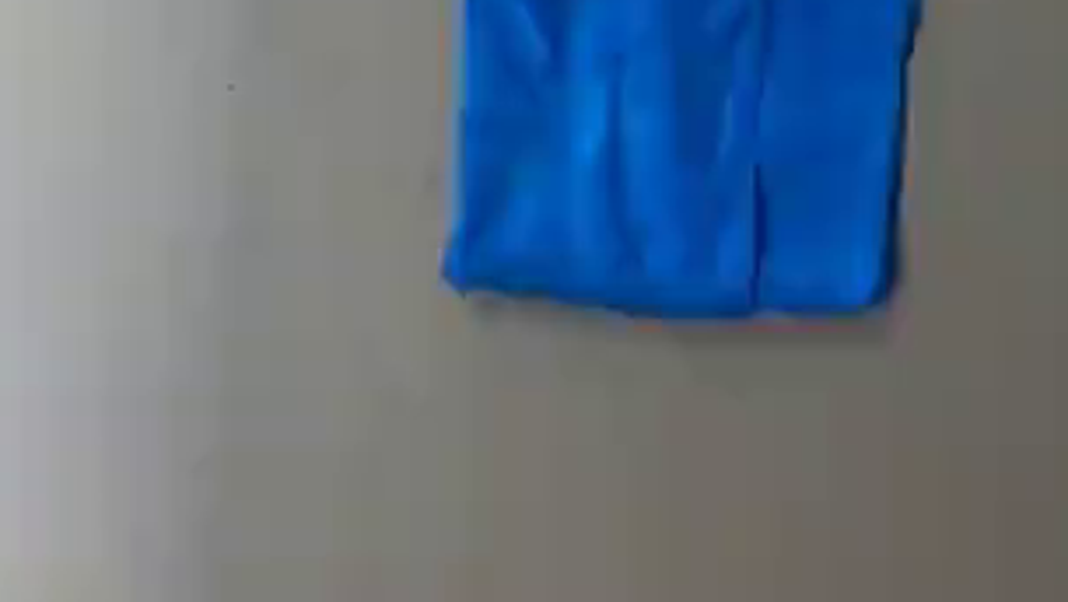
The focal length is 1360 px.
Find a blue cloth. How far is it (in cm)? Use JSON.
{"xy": [681, 85], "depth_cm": 51.2}
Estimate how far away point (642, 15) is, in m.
0.505
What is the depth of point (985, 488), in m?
0.554
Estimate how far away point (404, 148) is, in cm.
53.2
